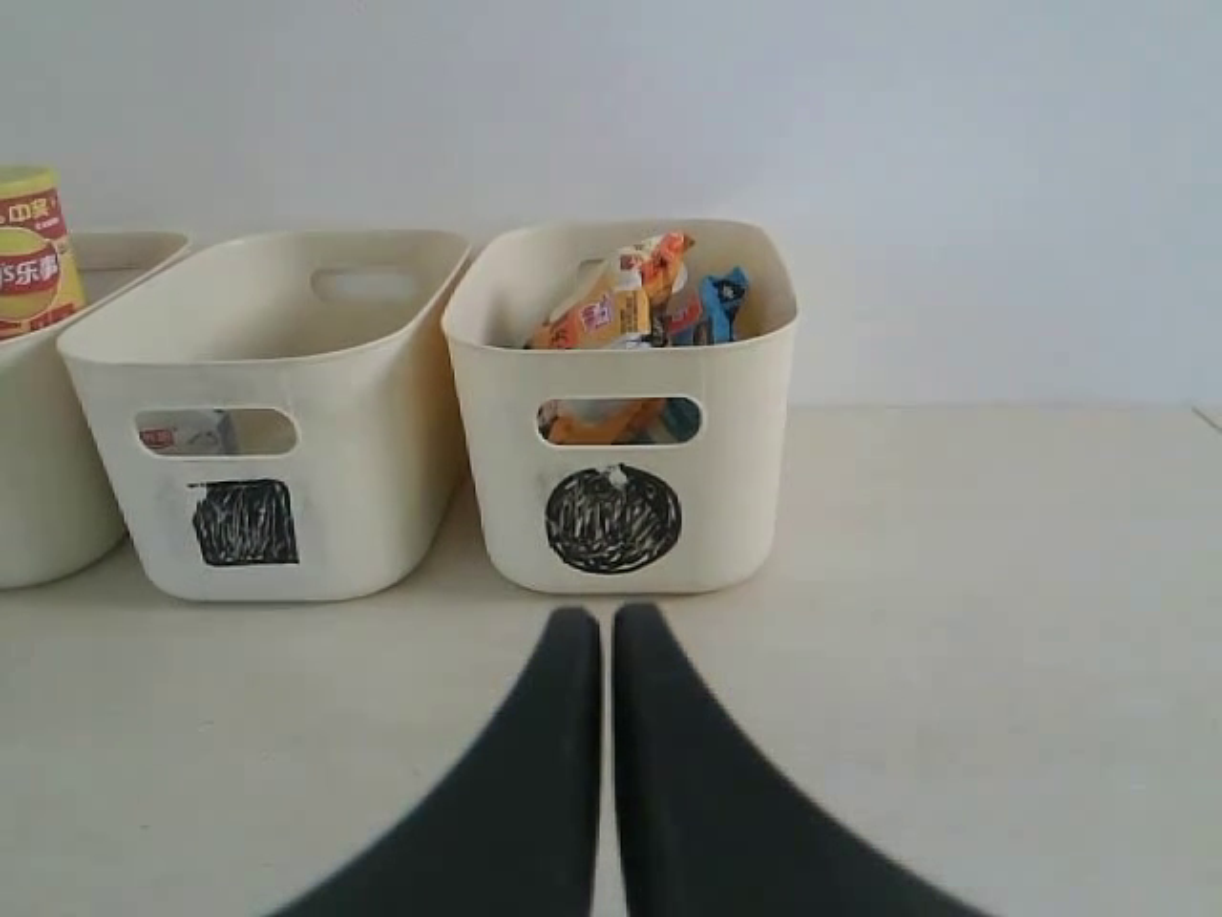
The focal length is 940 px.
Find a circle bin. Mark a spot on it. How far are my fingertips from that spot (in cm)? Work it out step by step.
Where the fingertips would meet: pixel (603, 670), depth ~ 12.0 cm
Circle bin: pixel (697, 497), depth ~ 45.9 cm
Ahead = object depth - fingertip depth = 45.9 - 12.0 = 33.9 cm
Right of the fingertips ~ 4.5 cm
Down from the fingertips ~ 0.6 cm
Distance = sqrt(ahead**2 + right**2 + down**2) = sqrt(33.9**2 + 4.5**2 + 0.6**2) = 34.2 cm
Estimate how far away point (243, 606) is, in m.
0.499
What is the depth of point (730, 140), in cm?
60.5
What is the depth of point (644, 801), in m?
0.076
